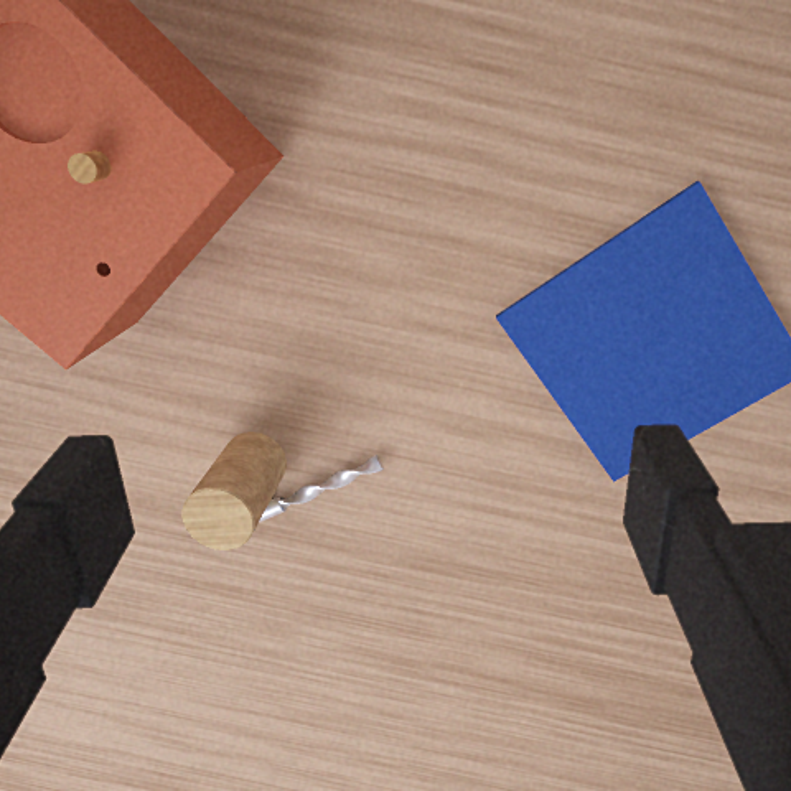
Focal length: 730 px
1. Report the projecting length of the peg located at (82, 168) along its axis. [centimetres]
Approx. 1.0 centimeters.
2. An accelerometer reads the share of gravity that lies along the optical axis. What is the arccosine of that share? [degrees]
Approx. 24°.
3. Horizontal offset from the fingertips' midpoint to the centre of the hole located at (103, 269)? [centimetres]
Approx. 11.0 centimeters.
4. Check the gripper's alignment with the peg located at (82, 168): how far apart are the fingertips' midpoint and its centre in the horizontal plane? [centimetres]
Approx. 11.6 centimeters.
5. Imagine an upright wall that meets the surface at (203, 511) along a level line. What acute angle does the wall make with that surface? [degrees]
Approx. 90°.
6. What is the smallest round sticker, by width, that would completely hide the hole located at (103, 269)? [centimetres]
Approx. 0.5 centimeters.
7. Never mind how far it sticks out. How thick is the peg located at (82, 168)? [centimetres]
Approx. 0.9 centimeters.
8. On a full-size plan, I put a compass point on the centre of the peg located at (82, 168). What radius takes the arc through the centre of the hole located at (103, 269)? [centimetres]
Approx. 3.4 centimeters.
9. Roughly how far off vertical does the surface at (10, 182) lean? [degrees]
Approx. 90°.
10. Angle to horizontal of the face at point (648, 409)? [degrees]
Approx. 0°.
